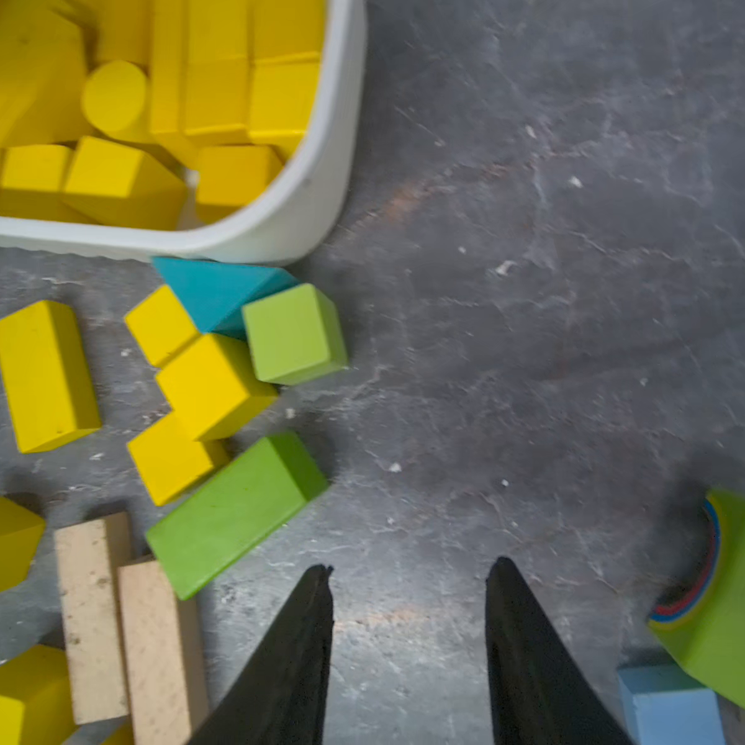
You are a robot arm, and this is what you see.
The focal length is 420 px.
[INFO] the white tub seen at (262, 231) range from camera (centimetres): 14
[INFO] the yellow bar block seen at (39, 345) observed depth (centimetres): 19
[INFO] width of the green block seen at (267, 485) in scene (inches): 1
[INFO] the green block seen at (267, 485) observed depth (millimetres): 158
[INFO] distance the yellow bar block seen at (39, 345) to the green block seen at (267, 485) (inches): 5
